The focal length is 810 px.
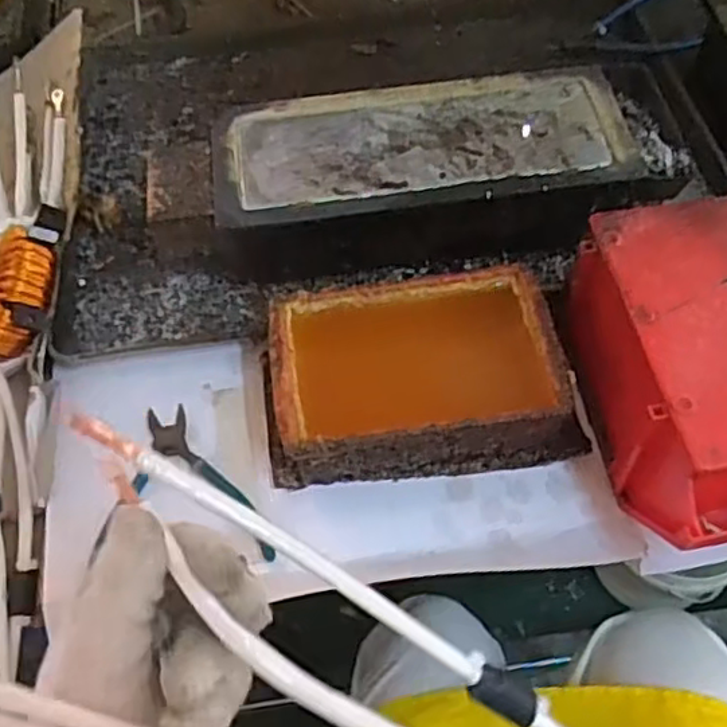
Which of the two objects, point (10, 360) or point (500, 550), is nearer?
point (500, 550)

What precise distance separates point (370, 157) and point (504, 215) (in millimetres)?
119

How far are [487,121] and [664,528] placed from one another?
359 millimetres

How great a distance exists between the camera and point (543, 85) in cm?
70.5

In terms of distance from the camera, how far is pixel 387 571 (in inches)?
21.97

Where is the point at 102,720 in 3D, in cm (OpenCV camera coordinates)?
(-9.4, 12.8, 29.2)

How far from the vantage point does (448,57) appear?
846 mm

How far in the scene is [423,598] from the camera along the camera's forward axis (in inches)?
27.79

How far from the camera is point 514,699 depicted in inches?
13.70

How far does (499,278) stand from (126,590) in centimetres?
39.4

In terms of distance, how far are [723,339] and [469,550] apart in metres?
0.217

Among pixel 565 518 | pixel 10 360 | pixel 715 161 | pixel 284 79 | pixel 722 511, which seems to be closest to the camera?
pixel 722 511

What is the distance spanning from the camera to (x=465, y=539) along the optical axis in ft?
1.841

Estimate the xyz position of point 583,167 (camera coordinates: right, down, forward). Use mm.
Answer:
(177, -157, 647)

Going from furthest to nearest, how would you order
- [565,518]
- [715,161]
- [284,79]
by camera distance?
[284,79] > [715,161] > [565,518]

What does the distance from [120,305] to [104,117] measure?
24.7 cm

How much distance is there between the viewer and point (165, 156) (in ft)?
2.251

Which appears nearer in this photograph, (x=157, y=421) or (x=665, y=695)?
(x=665, y=695)

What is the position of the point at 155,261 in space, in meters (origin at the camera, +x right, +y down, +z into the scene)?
(-0.183, -0.090, 0.715)

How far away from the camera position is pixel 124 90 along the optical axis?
0.843 meters

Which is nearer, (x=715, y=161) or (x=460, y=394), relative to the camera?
(x=460, y=394)

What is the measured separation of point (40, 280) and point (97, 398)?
104mm

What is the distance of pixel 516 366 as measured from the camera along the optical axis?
589mm
